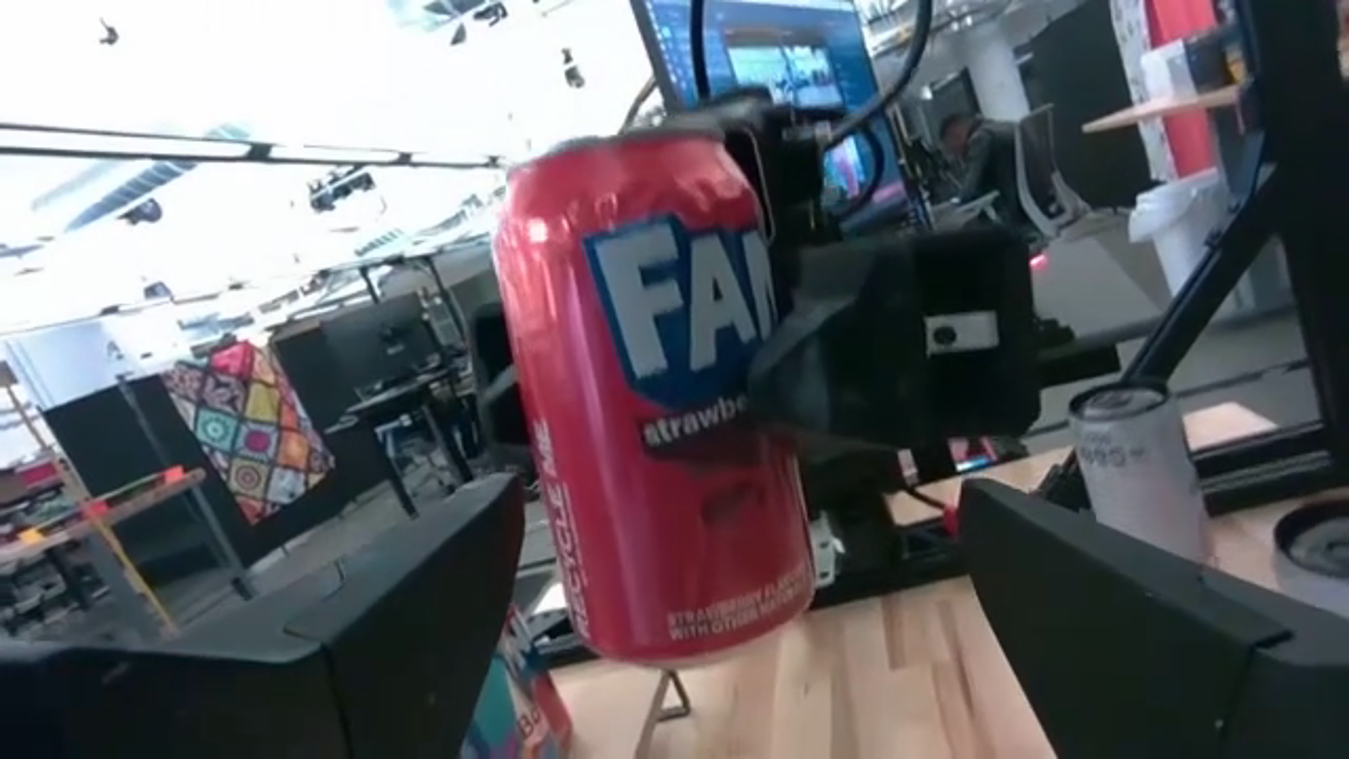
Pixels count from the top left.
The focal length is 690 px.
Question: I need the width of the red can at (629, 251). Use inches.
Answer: 2.0 inches.

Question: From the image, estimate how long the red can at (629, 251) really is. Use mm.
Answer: 115 millimetres.

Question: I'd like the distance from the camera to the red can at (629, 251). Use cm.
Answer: 14.0 centimetres.

